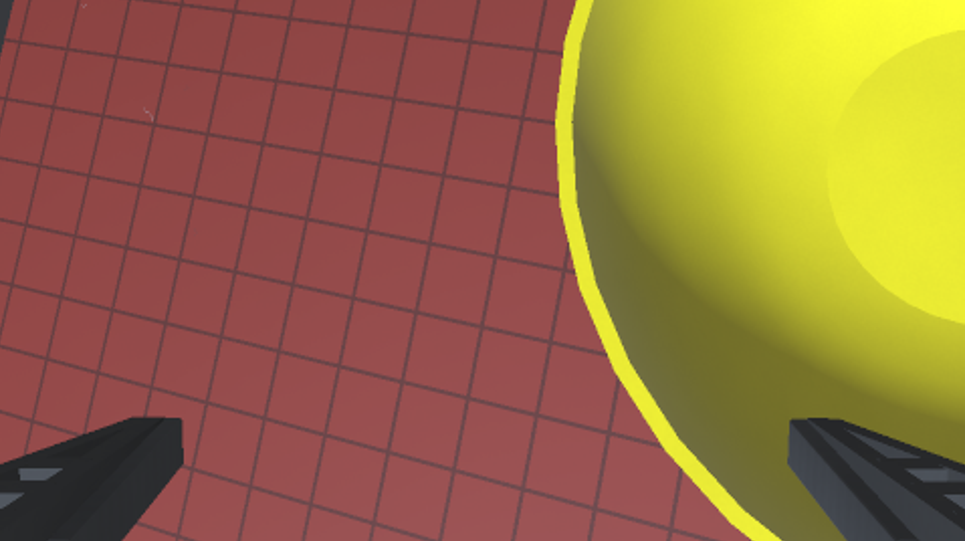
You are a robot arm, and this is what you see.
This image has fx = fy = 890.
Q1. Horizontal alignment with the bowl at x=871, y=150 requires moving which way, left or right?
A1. Right

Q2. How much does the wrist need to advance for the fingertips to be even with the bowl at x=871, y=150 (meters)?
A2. About 0.097 m

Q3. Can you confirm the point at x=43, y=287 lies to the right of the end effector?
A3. No

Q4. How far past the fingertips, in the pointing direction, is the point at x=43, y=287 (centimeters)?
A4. About 15.7 cm

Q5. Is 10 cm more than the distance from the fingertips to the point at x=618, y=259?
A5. Yes

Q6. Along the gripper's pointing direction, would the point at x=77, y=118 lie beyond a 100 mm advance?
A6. Yes

